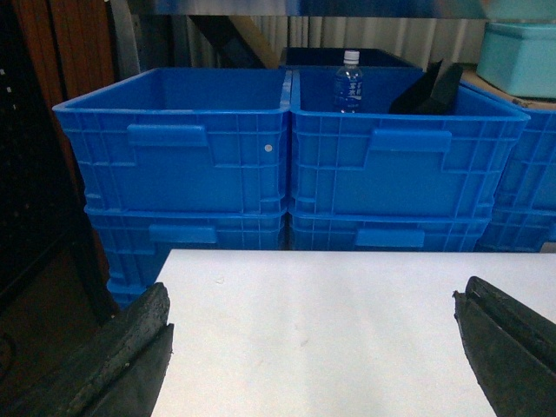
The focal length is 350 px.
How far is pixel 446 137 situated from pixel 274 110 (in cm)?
22.2

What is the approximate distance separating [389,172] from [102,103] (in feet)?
1.459

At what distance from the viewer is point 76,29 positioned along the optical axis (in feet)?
2.482

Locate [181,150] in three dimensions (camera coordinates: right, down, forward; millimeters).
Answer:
(-141, -89, 470)

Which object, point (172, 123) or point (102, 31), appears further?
point (102, 31)

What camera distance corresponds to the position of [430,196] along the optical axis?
0.509m

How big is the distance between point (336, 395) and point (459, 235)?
1.093 feet

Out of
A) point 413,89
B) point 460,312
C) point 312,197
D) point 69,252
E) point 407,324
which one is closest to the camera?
point 460,312

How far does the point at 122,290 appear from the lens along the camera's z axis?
0.598 m

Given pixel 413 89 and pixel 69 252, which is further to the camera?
pixel 69 252

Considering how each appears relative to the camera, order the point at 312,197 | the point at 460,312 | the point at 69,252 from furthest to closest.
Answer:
the point at 69,252 > the point at 312,197 > the point at 460,312

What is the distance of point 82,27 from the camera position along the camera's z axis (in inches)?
29.60

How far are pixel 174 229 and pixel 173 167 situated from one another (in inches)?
3.89

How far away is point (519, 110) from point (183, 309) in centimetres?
52.1

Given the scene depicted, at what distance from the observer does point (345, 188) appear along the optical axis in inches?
19.96

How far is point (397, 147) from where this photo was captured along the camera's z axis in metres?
0.455

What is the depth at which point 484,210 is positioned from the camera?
0.522 m

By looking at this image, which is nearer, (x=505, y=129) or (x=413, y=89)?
(x=505, y=129)

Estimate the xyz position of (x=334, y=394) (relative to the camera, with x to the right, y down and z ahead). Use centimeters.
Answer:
(4.6, 17.3, 33.6)

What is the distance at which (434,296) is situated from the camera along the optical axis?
0.456 meters

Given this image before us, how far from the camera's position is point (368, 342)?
391 millimetres

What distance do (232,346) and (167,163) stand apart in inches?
10.17

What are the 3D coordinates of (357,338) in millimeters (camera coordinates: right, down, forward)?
(81, 139, 397)
